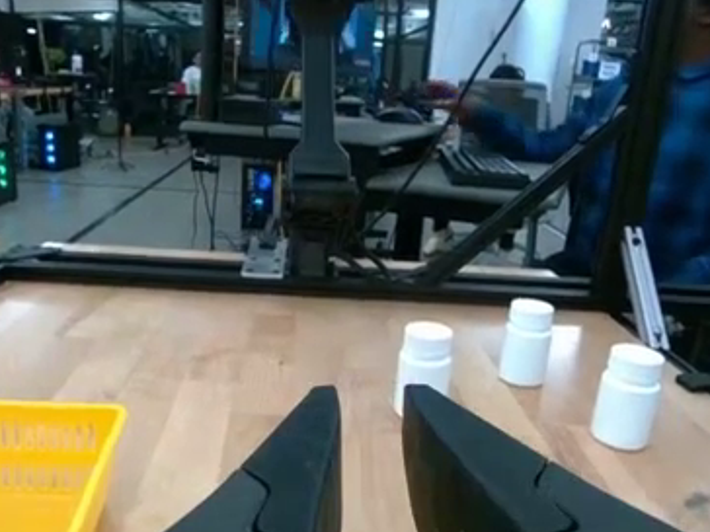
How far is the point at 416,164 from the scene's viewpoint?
142.8 centimetres

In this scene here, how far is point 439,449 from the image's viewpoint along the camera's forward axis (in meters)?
0.083

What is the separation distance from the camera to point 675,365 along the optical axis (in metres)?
0.651

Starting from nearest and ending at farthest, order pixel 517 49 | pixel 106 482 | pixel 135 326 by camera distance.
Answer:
pixel 106 482
pixel 135 326
pixel 517 49

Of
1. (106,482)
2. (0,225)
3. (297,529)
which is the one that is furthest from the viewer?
(0,225)

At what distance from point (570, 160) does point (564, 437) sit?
380mm

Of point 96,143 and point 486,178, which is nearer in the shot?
point 486,178

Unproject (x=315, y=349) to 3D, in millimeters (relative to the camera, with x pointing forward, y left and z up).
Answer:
(612, 40, -82)

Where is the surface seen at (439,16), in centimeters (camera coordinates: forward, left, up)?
(385.4, -49.4, 147.8)

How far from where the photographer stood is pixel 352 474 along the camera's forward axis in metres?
0.414

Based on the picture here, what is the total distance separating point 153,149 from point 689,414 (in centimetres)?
438.4

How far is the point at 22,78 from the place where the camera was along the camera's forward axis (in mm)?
4059

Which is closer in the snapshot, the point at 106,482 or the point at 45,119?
the point at 106,482

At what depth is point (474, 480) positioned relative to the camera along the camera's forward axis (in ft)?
0.236

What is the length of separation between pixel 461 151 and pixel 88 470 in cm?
128.5

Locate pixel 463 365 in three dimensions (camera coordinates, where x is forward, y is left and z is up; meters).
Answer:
(0.606, -0.102, -0.095)

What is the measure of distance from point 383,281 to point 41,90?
13.331ft

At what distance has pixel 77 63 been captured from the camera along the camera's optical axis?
4.233 metres

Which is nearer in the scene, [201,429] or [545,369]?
[201,429]

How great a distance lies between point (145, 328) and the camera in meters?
0.624

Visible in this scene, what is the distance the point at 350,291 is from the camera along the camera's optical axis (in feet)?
2.523

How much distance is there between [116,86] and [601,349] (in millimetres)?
4237

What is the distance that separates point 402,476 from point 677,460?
21.0 centimetres
